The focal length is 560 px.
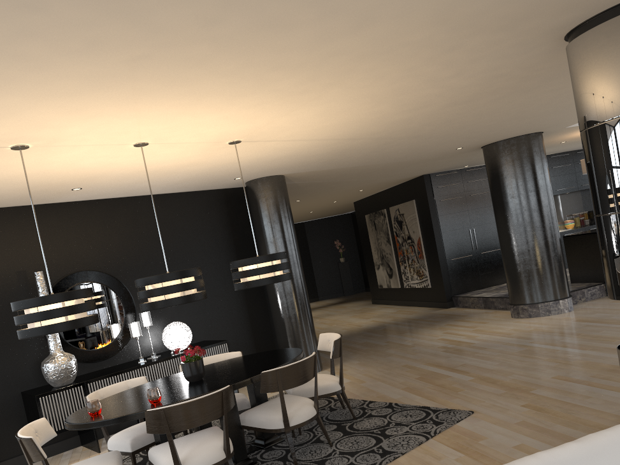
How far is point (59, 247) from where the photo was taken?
6385 millimetres

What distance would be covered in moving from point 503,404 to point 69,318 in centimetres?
358

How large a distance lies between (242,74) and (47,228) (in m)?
3.93

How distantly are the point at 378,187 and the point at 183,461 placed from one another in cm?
916

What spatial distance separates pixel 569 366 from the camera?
18.1 ft

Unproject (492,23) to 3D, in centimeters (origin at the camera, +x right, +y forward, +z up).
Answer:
(108, 344, 123)

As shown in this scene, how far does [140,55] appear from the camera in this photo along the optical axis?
2895 millimetres

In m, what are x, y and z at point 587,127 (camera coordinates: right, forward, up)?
(1.87, 3.84, 0.70)

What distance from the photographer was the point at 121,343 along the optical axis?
6.61 meters

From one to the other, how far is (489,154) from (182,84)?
6406 millimetres

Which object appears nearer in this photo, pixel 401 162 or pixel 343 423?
pixel 343 423

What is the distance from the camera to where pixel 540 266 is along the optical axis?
842 cm

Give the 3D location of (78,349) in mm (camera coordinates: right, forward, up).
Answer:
(-2620, 6287, -1320)

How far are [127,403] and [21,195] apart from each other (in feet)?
8.84

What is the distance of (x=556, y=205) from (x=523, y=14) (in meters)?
10.7

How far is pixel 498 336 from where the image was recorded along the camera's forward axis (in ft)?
25.0

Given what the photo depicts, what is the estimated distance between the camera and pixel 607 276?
12.7 feet

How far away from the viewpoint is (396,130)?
6188 millimetres

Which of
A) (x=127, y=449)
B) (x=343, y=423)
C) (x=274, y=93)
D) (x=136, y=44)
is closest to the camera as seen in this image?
(x=136, y=44)

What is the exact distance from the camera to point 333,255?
1911cm

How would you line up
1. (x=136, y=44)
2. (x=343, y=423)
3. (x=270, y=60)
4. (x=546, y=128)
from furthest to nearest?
(x=546, y=128) → (x=343, y=423) → (x=270, y=60) → (x=136, y=44)

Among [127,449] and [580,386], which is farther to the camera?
[580,386]

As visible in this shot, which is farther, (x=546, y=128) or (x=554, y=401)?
(x=546, y=128)
